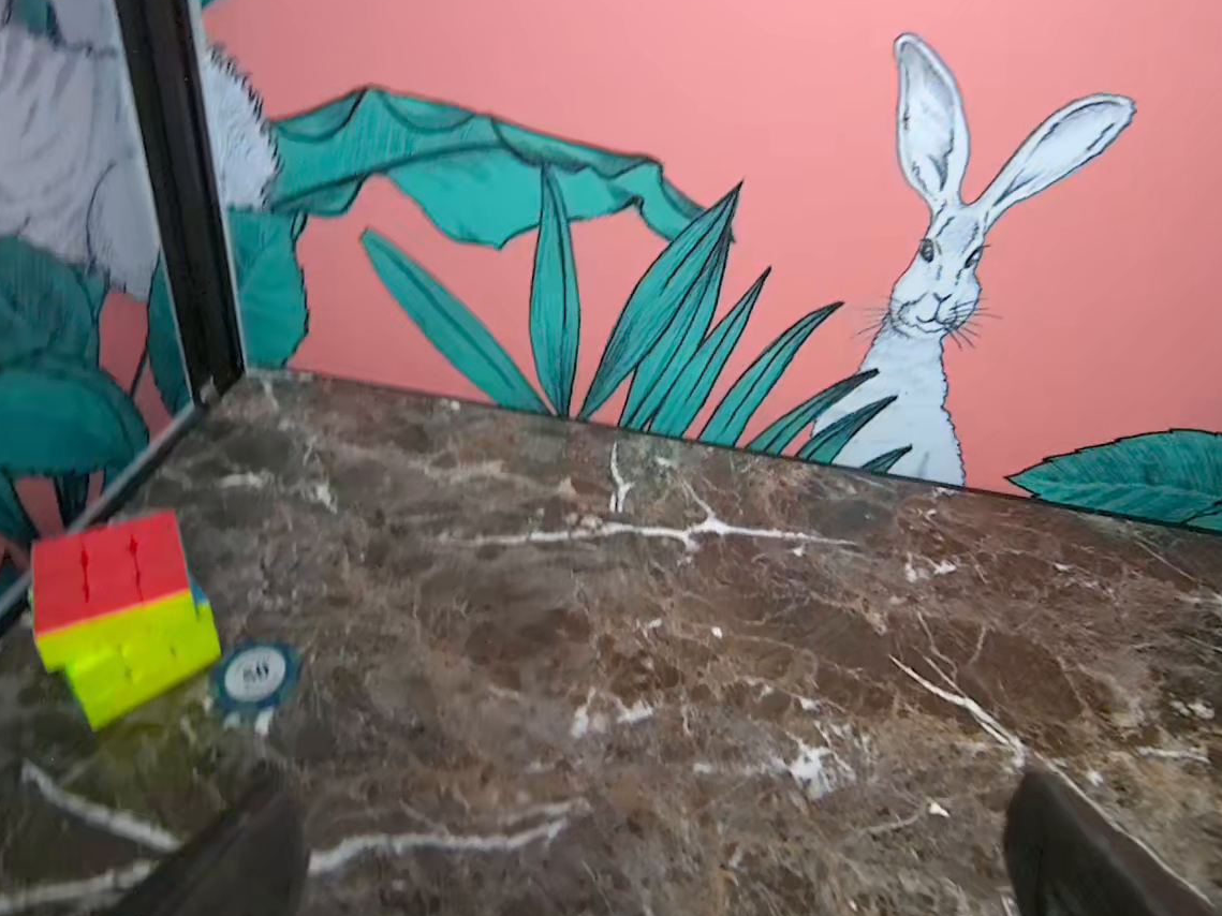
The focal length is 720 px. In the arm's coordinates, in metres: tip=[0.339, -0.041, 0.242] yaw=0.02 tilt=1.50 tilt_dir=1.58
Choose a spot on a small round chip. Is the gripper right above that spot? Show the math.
Small round chip: at (254, 671)
Going straight down, the gripper lands: below the image
Gap right in the image: about -0.152 m
Gap up in the image: about 0.181 m
Image right, in the arm's axes = (cos(yaw), sin(yaw)) = (cos(0.02), sin(0.02)) = (1.000, 0.020)
Image up, in the arm's axes = (-sin(yaw), cos(yaw)) = (-0.020, 1.000)
Move = gap right * image right + gap up * image up = -0.152 * (1.000, 0.020) + 0.181 * (-0.020, 1.000) = (-0.156, 0.178) m
Target = tip + move = (0.339, -0.041) + (-0.156, 0.178) = (0.183, 0.137) m
Length of the move = sqrt((-0.156)^2 + 0.178^2) = 0.237 m
Lined up (within 0.02 m)? 0.237 >= 0.02, so no
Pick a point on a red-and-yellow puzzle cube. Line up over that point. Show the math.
Red-and-yellow puzzle cube: at (120, 612)
Going straight down, the gripper lands: below the image
Gap right in the image: about -0.193 m
Gap up in the image: about 0.161 m
Image right, in the arm's axes = (cos(yaw), sin(yaw)) = (cos(0.02), sin(0.02)) = (1.000, 0.020)
Image up, in the arm's axes = (-sin(yaw), cos(yaw)) = (-0.020, 1.000)
Move = gap right * image right + gap up * image up = -0.193 * (1.000, 0.020) + 0.161 * (-0.020, 1.000) = (-0.196, 0.157) m
Target = tip + move = (0.339, -0.041) + (-0.196, 0.157) = (0.143, 0.116) m
Length of the move = sqrt((-0.196)^2 + 0.157^2) = 0.251 m
Lined up already (within 0.02 m)? 0.251 >= 0.02, so no
